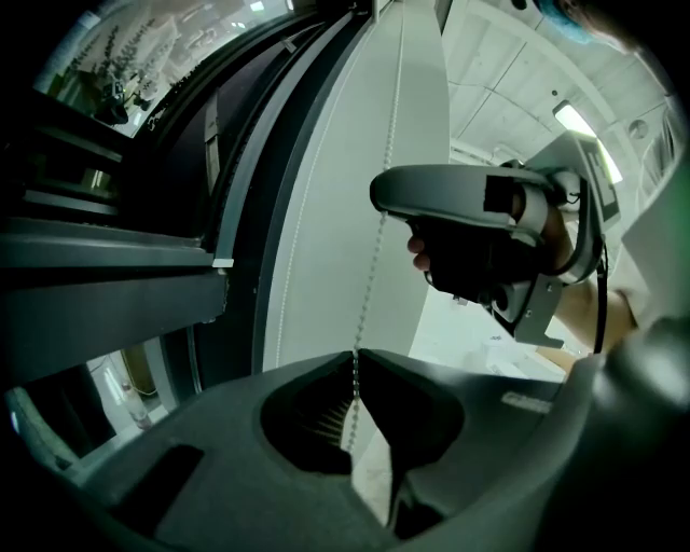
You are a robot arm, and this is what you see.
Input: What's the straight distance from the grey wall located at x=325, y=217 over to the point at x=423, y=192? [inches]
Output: Approximately 6.5 inches.
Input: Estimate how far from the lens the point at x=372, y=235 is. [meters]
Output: About 0.217 meters.
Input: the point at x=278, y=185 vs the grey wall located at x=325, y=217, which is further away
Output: The farther one is the grey wall located at x=325, y=217.
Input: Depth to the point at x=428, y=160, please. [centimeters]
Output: Estimated at 20.3 centimeters.
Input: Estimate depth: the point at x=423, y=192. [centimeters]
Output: About 7.7 centimeters from the camera.
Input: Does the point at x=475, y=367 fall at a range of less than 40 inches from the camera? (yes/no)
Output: No
